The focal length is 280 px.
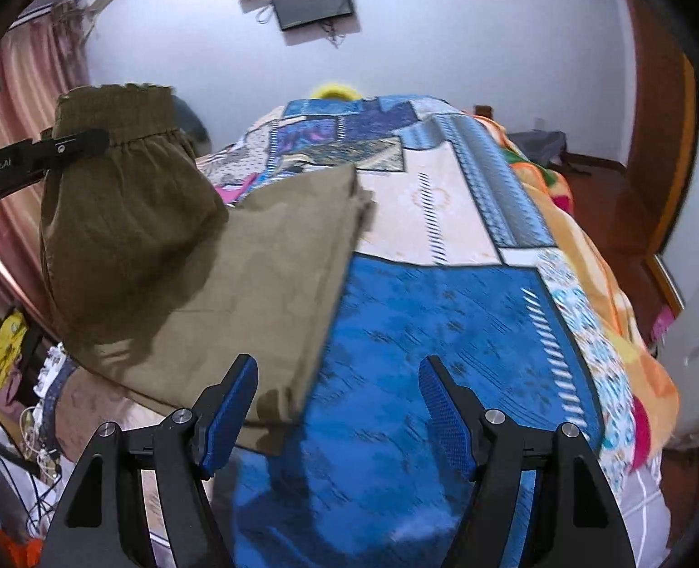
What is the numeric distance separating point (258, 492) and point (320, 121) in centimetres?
82.2

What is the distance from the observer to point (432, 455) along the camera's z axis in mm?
131

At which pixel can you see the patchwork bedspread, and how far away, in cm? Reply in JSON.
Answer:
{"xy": [436, 317], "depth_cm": 21.8}

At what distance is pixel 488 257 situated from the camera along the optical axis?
0.874ft

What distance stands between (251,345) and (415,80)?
5.435 ft

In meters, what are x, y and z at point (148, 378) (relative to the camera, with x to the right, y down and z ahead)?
(-0.127, 0.060, 0.136)

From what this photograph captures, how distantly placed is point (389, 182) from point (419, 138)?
0.621 feet

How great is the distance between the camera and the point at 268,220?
277mm

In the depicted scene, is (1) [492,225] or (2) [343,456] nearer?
(2) [343,456]

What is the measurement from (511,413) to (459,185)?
12.87 inches

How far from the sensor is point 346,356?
184 millimetres

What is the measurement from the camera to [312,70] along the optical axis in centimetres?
123.5

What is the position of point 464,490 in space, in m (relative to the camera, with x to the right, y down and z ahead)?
(0.065, 0.112, 0.113)

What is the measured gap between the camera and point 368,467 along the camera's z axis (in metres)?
0.126

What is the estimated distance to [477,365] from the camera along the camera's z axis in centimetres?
18.4

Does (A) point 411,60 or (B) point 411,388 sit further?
(A) point 411,60

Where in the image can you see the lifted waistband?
(118,113)

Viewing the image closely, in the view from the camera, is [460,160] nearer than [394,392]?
No

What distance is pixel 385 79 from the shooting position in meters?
1.257

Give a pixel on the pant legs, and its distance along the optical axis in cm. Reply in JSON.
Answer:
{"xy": [263, 263], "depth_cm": 23.0}
